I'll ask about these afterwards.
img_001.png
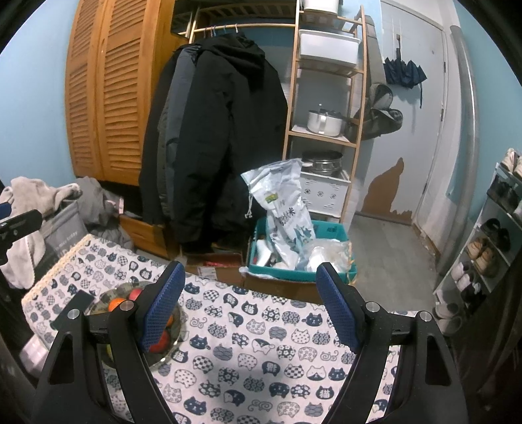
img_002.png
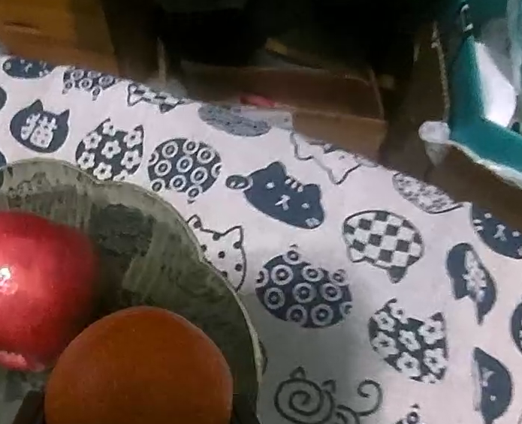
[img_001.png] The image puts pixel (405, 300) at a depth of eight hundred seventy-three millimetres.
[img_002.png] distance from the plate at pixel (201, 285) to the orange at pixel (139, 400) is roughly one hundred six millimetres
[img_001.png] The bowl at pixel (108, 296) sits three hundred sixty-six millimetres from the camera.
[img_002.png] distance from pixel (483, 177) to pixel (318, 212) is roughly two hundred twelve millimetres
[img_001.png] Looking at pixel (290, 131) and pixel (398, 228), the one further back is pixel (398, 228).
